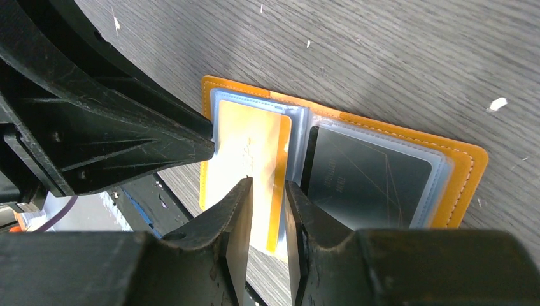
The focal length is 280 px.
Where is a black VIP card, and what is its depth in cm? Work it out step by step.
Pixel: (364, 180)
Edge pixels: (304, 167), (418, 204)
Size in pixels = sqrt((418 - 304)^2 + (204 - 167)^2) = 120 px
True size ≈ 5.6 cm
Distance from the camera = focal length * true size / size in pixels = 280 * 5.6 / 120 = 13.1 cm
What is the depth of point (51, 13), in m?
0.117
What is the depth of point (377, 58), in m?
0.116
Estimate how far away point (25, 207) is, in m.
0.130
